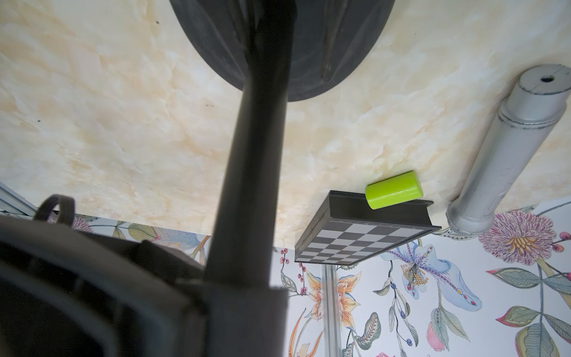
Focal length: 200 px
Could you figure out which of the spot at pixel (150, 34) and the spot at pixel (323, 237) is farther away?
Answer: The spot at pixel (323, 237)
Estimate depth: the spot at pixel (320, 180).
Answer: Approximately 26.1 centimetres
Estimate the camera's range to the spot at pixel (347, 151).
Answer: Approximately 21.1 centimetres
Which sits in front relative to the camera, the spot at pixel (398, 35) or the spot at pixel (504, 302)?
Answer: The spot at pixel (398, 35)
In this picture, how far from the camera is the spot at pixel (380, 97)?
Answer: Approximately 15.5 centimetres
